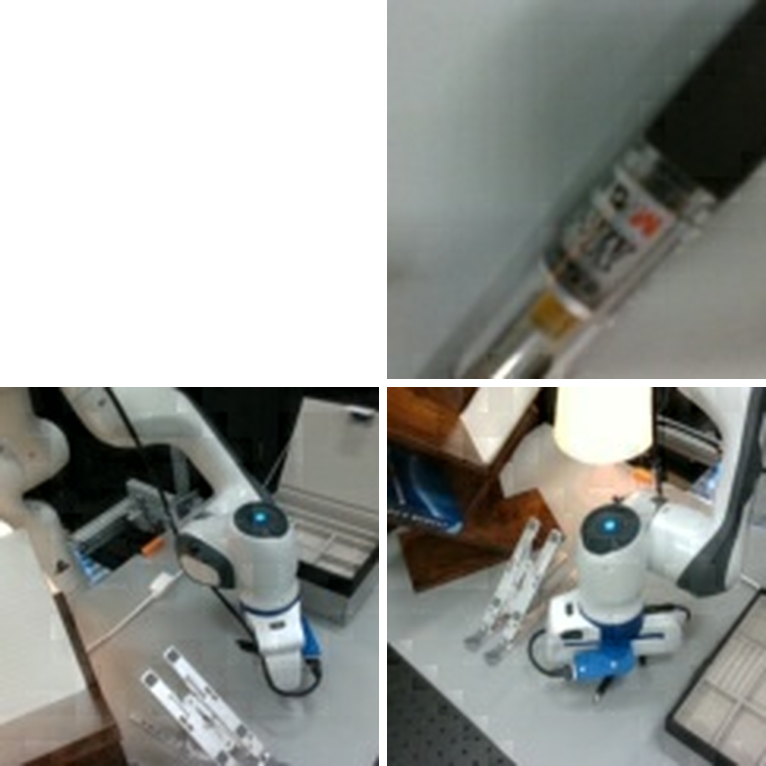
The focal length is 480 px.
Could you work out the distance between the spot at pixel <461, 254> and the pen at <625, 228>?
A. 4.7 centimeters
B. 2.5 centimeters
B.
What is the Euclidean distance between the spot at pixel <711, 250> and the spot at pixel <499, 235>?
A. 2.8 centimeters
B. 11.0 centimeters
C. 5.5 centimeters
A.
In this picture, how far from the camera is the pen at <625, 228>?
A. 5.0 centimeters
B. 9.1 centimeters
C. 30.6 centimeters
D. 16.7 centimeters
A.
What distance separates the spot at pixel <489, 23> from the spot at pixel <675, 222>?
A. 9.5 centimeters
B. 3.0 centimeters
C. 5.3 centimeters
B.
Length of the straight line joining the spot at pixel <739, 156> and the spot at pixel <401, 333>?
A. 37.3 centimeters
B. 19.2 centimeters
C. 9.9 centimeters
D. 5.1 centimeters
D.
